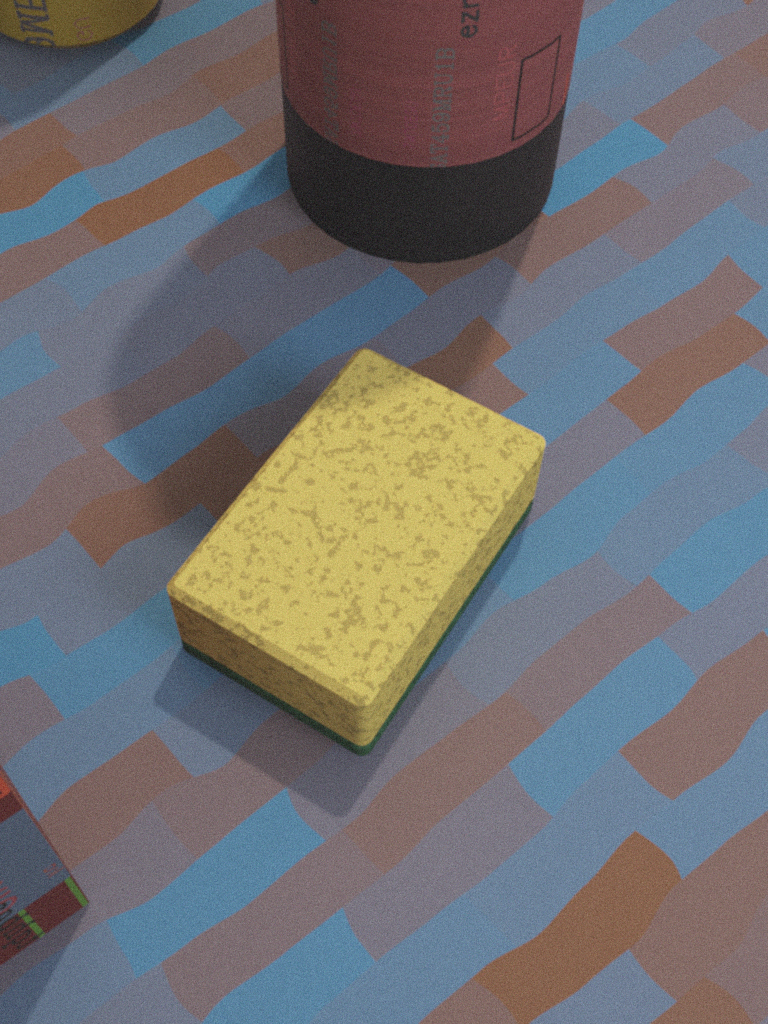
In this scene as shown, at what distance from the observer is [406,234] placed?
0.39 metres

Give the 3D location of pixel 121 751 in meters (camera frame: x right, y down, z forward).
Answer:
(-0.064, 0.059, 0.313)

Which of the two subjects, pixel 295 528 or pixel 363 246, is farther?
pixel 363 246

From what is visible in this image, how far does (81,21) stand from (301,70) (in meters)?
0.12

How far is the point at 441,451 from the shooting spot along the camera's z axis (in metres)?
0.32

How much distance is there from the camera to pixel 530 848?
0.30m

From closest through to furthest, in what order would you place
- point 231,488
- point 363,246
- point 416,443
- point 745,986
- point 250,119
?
point 745,986, point 416,443, point 231,488, point 363,246, point 250,119

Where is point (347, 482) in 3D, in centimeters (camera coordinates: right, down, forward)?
(-0.9, -0.7, 31.5)

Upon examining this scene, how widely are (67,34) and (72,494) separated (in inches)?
7.12

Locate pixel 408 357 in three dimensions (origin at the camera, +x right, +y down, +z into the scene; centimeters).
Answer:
(0.7, -4.6, 37.8)

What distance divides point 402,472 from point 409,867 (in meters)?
0.10

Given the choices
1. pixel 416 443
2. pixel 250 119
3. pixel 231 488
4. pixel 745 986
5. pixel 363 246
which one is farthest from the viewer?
pixel 250 119

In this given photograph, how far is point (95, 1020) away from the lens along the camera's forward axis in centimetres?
28.1

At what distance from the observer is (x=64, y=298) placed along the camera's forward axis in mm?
389

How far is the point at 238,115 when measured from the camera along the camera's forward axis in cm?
43.2

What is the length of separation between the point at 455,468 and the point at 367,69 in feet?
0.36

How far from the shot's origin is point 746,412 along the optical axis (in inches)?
14.55

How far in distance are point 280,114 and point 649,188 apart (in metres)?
0.13

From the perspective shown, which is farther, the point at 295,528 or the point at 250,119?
the point at 250,119

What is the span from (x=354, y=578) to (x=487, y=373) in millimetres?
101

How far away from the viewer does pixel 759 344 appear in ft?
1.26

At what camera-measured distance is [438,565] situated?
0.993 ft
